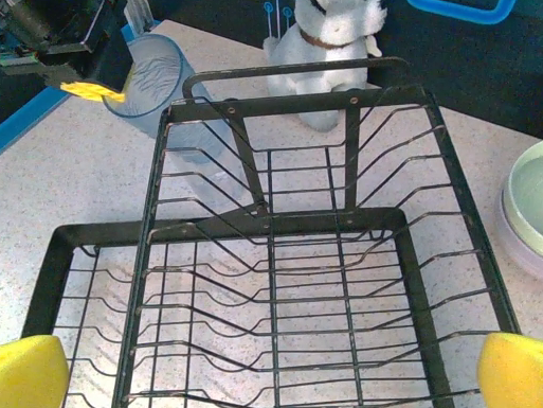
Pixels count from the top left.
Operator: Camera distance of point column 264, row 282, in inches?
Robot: 19.7 inches
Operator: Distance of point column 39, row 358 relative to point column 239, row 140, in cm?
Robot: 28.5 centimetres
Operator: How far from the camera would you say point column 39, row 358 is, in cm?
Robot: 8.3 centimetres
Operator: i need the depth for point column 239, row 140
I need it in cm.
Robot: 35.4 centimetres
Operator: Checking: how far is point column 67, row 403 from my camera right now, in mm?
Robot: 437 millimetres
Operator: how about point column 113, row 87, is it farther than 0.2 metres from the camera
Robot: yes
